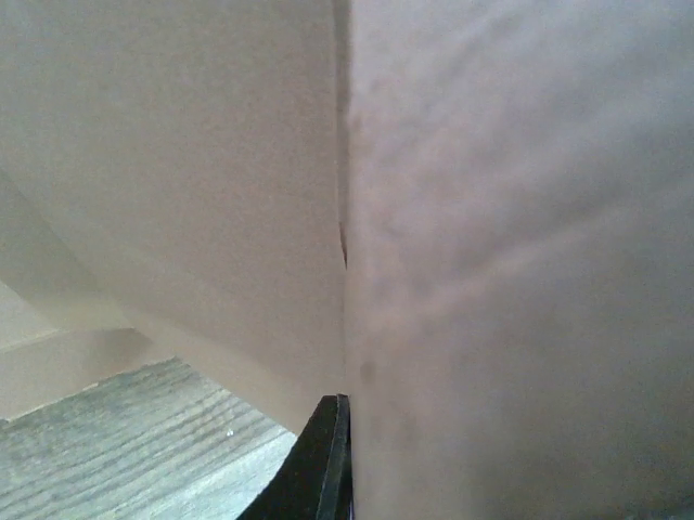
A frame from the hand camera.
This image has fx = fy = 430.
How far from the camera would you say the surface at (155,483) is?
approximately 13.2 inches

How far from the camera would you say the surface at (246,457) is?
approximately 14.6 inches

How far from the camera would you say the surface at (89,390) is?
approximately 13.5 inches

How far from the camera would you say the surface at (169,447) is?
approximately 13.8 inches

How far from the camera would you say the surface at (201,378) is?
approximately 15.0 inches

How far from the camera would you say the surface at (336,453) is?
approximately 2.7 inches

